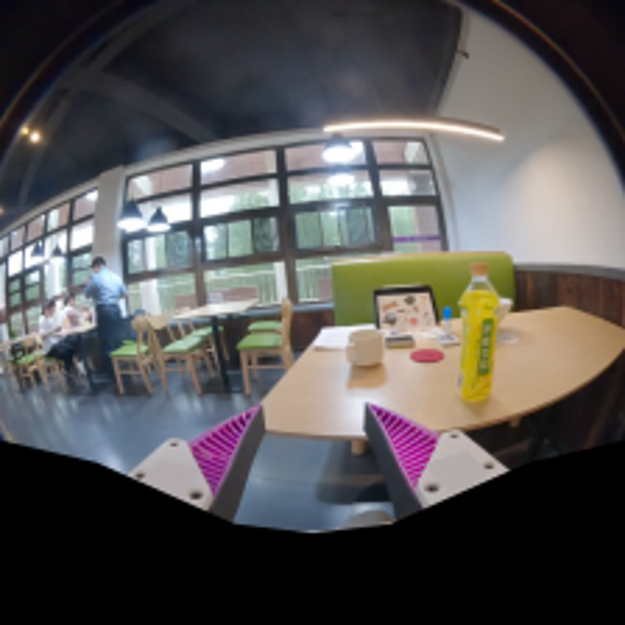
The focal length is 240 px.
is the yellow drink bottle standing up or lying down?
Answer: standing upright
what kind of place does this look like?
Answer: a cafe or canteen dining area
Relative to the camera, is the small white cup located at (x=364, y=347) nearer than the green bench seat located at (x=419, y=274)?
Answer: Yes
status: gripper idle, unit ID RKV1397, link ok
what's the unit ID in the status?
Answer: RKV1397
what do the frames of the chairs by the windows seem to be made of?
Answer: They look like light-coloured wood.
